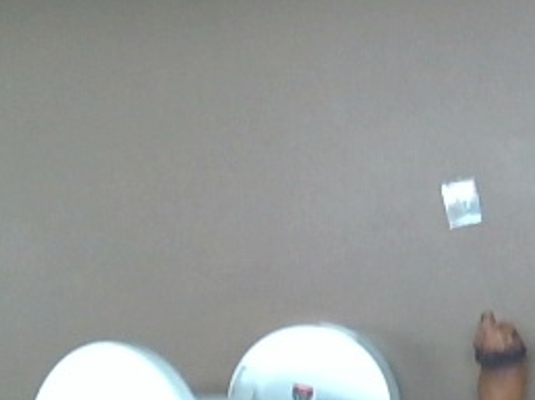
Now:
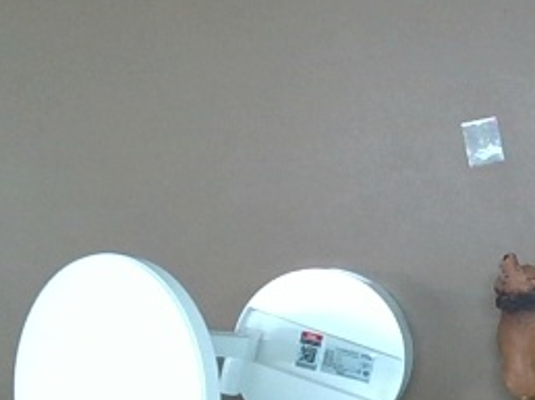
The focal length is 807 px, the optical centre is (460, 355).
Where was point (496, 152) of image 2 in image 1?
[474, 212]
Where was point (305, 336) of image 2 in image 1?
[297, 391]
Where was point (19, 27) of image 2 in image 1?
[21, 100]
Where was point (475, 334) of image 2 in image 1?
[458, 384]
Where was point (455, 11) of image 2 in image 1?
[433, 80]
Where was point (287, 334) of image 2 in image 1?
[279, 389]
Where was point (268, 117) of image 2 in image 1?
[258, 182]
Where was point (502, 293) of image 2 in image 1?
[481, 351]
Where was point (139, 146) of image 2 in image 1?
[137, 210]
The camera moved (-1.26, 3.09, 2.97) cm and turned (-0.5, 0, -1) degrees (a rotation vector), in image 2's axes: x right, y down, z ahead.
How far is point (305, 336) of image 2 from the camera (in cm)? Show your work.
Same point in image 1: (297, 391)
Lens distortion: small
With the camera's turn undone = (297, 391) rotated by (0.5, 0, 1) degrees = (297, 381)
Shift in y = 381 - 336 = 45 px
Pixels from centre = 381 - 355 = 26 px
Depth = (focal length · move down - pixels from centre · move ahead) / shift = (807 · 3.09 - 26 · 2.97) / 45 = (2493.63 - 77.22) / 45 = 2416.41 / 45 = 53.7 cm
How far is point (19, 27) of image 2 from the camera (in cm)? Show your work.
Same point in image 1: (21, 100)
Lens distortion: too large to triangulate
Depth ≈ 56.0 cm
